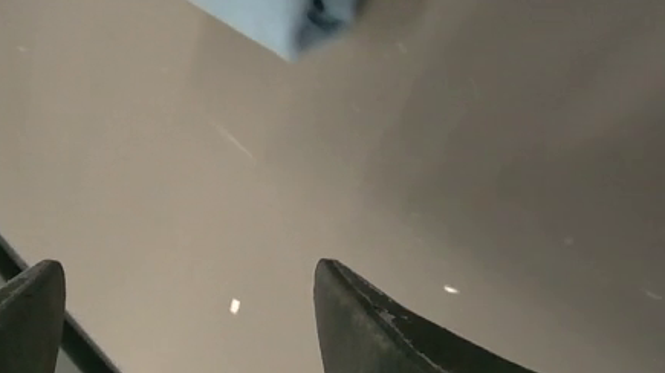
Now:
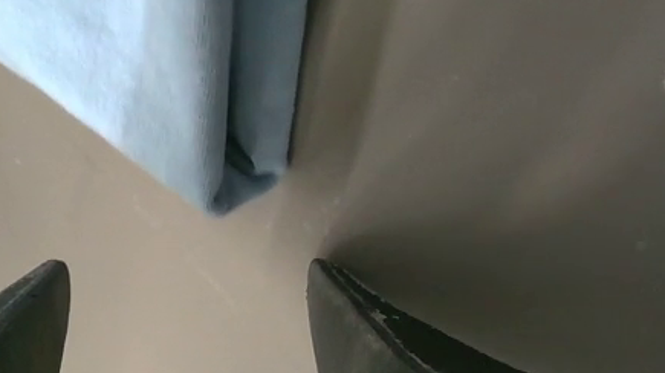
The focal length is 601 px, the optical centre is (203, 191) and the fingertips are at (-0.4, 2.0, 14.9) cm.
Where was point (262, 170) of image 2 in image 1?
[331, 15]
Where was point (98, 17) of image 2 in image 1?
out of view
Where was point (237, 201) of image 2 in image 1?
[307, 43]
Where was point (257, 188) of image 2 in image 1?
[324, 34]
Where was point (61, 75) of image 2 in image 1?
out of view
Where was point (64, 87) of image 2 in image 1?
out of view
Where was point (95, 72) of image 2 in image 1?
out of view
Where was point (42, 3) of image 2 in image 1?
out of view
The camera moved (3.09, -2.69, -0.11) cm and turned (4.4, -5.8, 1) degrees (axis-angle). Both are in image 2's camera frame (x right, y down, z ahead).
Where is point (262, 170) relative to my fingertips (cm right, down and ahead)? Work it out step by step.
In image 1: (331, 15)
Lens distortion: small
Without the rotation = (331, 15) rotated by (-4.4, 5.8, -1) degrees = (390, 57)
Parallax in x = 390 - 262 = 128 px
Pixels from centre = 390 - 203 = 187 px
Depth = (focal length * move right - pixels from centre * move ahead) / parallax = (601 * 3.09 - 187 * (-0.11)) / 128 = (1857.09 - (-20.57)) / 128 = 1877.66 / 128 = 14.7 cm
Right of the camera = (x - centre x) * depth / focal length = (262 - 203) * 14.7 / 601 = 1.4 cm
Down from the camera = (y - centre y) * depth / focal length = (170 - 191) * 14.7 / 601 = -0.5 cm
From the fingertips = (right, down, depth) - fingertips = (1.4, -0.5, 14.7) - (-0.4, 2.0, 14.9) = (1.8, -2.5, -0.2) cm
Between the fingers? no
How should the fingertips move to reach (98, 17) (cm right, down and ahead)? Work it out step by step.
In image 1: out of view, so can't triangulate
Estimated depth ~ 13.9 cm
Right of the camera = (x - centre x) * depth / focal length = (98 - 203) * 13.9 / 601 = -2.4 cm
Down from the camera = (y - centre y) * depth / focal length = (17 - 191) * 13.9 / 601 = -4.0 cm
From the fingertips = (right, down, depth) - fingertips = (-2.4, -4.0, 13.9) - (-0.4, 2.0, 14.9) = (-2.0, -6.0, -1.0) cm
Between the fingers? no
